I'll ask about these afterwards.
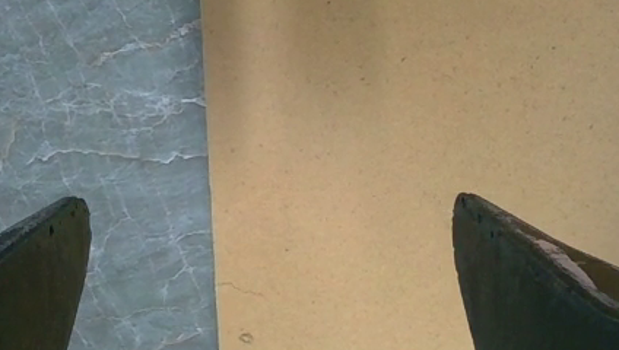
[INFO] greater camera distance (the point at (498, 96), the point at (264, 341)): point at (264, 341)
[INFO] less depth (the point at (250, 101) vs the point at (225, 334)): point at (250, 101)
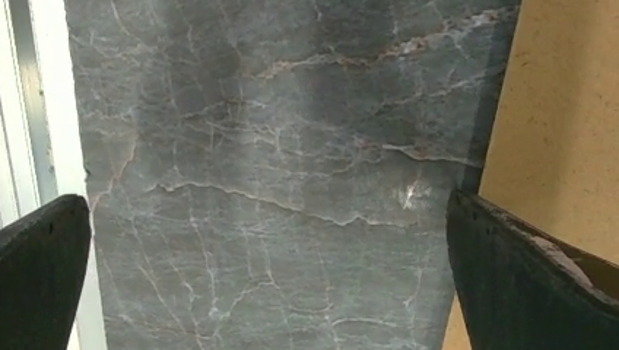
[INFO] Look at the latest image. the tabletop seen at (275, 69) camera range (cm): 15.1
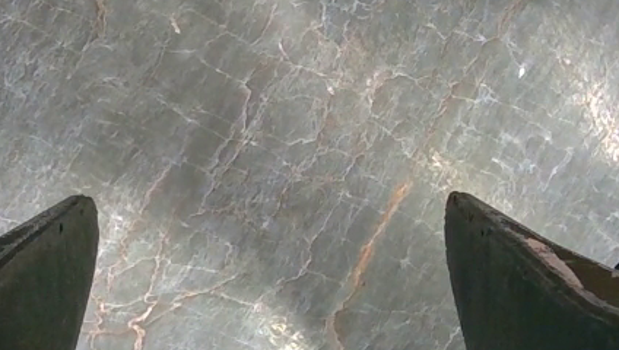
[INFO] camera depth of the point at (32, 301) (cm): 10.8
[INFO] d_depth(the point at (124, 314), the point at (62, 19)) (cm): 4.7
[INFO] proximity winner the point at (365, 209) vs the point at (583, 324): point at (583, 324)
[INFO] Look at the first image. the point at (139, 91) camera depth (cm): 22.1
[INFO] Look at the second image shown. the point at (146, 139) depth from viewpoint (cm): 17.1
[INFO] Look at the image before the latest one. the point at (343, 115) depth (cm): 15.2
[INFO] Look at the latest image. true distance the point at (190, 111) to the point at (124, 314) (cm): 8.6
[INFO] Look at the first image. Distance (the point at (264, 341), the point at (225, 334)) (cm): 1.7
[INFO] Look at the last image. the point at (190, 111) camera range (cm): 23.7
